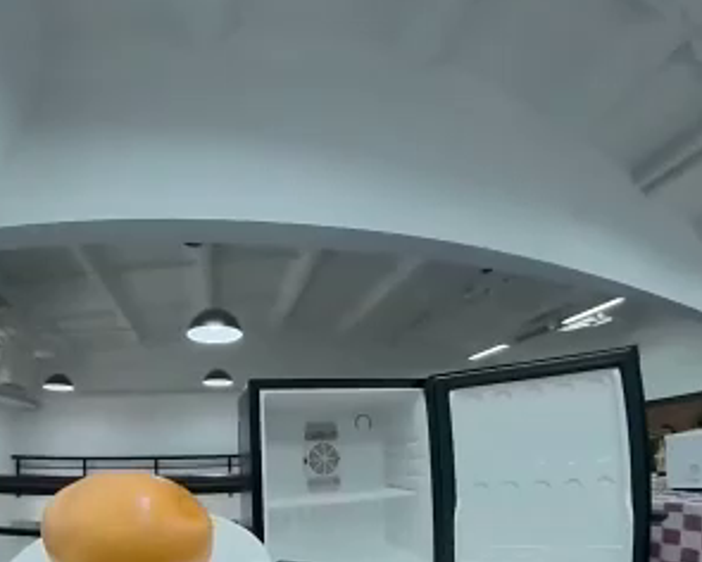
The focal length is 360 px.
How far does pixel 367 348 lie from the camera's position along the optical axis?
406.8 cm

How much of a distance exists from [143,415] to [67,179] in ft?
12.141

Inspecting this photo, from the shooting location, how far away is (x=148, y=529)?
0.111 metres

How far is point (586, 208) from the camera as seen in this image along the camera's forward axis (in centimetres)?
235.6

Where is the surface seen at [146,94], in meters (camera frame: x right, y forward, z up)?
(-1.002, 1.697, 1.038)

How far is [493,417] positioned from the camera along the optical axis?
2.237 ft

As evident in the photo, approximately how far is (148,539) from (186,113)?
202.3 cm

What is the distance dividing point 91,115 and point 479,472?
2.239 m

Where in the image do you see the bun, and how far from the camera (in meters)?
(127, 525), 0.108 meters

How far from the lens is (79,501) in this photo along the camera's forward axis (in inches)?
4.31

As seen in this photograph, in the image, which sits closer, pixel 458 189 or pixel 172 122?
pixel 172 122

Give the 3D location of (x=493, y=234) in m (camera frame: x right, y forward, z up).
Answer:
(0.781, 2.029, 0.272)

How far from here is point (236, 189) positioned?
1691 mm

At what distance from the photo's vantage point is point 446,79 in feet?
7.179

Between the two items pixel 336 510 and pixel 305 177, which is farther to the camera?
pixel 305 177

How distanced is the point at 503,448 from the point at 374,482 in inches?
15.38

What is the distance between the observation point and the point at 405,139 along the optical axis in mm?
2002

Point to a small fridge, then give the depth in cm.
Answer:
(346, 477), 84.5 cm

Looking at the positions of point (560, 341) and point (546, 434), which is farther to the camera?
point (560, 341)
